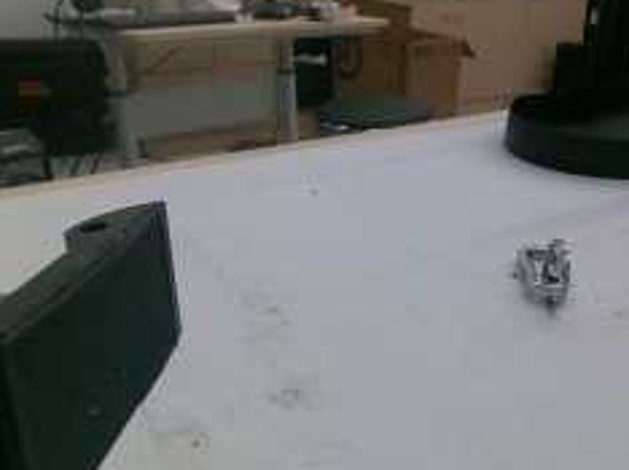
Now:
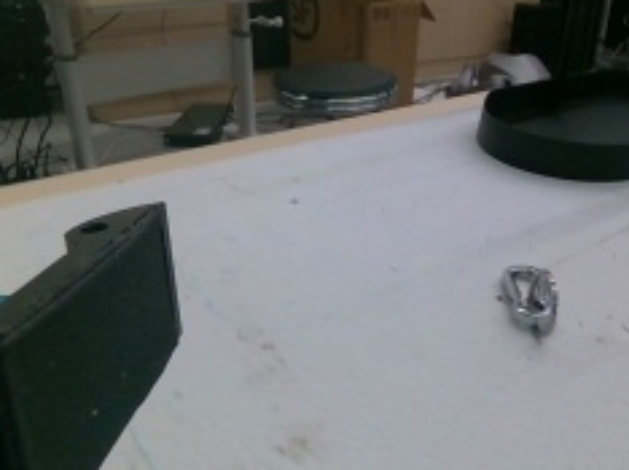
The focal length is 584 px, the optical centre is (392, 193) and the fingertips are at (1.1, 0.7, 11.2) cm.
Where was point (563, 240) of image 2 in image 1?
[585, 228]
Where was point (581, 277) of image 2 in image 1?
[603, 260]
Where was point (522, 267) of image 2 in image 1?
[538, 246]
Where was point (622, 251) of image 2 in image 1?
out of view
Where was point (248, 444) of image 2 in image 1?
[241, 392]
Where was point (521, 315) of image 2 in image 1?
[535, 288]
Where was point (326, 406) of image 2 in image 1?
[324, 363]
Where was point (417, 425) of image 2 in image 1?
[417, 382]
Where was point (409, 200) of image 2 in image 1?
[430, 192]
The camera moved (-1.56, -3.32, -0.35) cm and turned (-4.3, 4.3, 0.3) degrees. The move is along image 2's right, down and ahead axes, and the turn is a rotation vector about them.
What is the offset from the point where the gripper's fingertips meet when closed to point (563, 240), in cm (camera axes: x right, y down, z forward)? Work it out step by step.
In image 1: (585, 228)
Lens distortion: small
Without the rotation = (585, 228) rotated by (4.3, -4.3, -0.3) degrees = (537, 183)
Shift in y = 183 − 240 = -57 px
Pixels from centre = 183 − 193 = -10 px
Depth = (focal length × move down − pixels from centre × move ahead) ÷ shift = (584 × (-3.32) − (-10) × (-0.35)) ÷ (-57) = (-1938.88 − 3.5) ÷ (-57) = -1942.38 ÷ (-57) = 34.1 cm
Right of the camera = (x − centre x) × depth ÷ focal length = (563 − 392) × 34.1 ÷ 584 = 10.0 cm
Down from the camera = (y − centre y) × depth ÷ focal length = (240 − 193) × 34.1 ÷ 584 = 2.7 cm
Offset = (right, down, depth) − fingertips = (10.0, 2.7, 34.1) − (1.1, 0.7, 11.2) = (8.9, 2.0, 22.9) cm
Would closing now pinch that exact spot? no
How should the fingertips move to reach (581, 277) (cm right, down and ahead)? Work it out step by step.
In image 1: (603, 260)
Lens distortion: small
Without the rotation = (603, 260) rotated by (4.3, -4.3, -0.3) degrees = (554, 214)
Shift in y = 214 − 277 = -63 px
Pixels from centre = 214 − 193 = 21 px
Depth = (focal length × move down − pixels from centre × move ahead) ÷ shift = (584 × (-3.32) − 21 × (-0.35)) ÷ (-63) = (-1938.88 − (-7.35)) ÷ (-63) = -1931.53 ÷ (-63) = 30.7 cm
Right of the camera = (x − centre x) × depth ÷ focal length = (581 − 392) × 30.7 ÷ 584 = 9.9 cm
Down from the camera = (y − centre y) × depth ÷ focal length = (277 − 193) × 30.7 ÷ 584 = 4.4 cm
Offset = (right, down, depth) − fingertips = (9.9, 4.4, 30.7) − (1.1, 0.7, 11.2) = (8.8, 3.7, 19.5) cm
Would closing now pinch that exact spot? no
